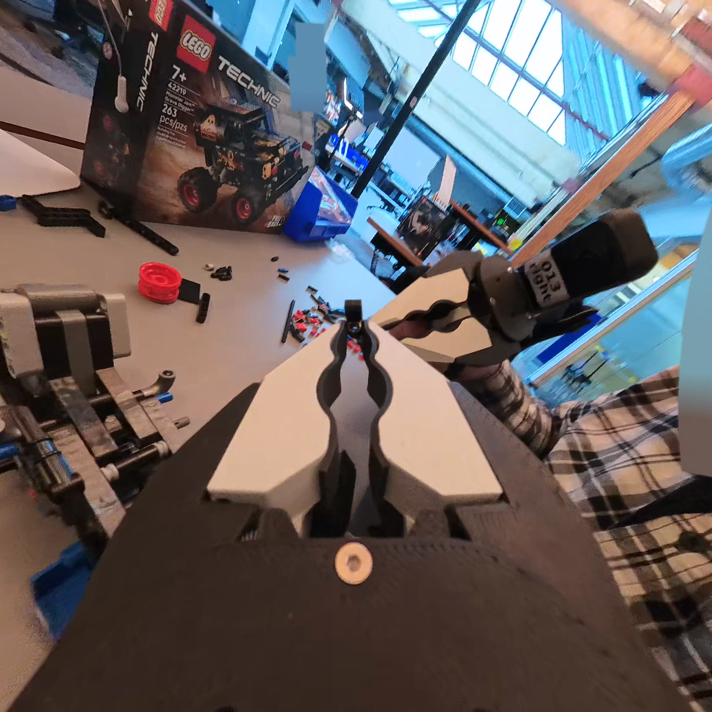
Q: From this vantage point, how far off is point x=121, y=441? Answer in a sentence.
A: The range from the camera to point x=121, y=441 is 0.14 metres.
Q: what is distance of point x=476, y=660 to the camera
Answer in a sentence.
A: Measured from the camera, point x=476, y=660 is 0.04 metres away.
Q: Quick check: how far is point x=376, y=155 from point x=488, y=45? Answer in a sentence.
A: The distance separating point x=376, y=155 and point x=488, y=45 is roughly 5.69 metres.
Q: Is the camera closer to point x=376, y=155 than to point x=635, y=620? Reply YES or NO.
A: NO
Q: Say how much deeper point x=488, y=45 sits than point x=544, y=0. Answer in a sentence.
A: Compared with point x=544, y=0, point x=488, y=45 is farther from the lens by 1.92 metres.
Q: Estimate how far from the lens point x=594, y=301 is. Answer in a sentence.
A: The depth of point x=594, y=301 is 4.03 metres.
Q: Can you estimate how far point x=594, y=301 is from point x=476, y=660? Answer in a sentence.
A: Going straight from point x=476, y=660 to point x=594, y=301 covers 5.17 metres.
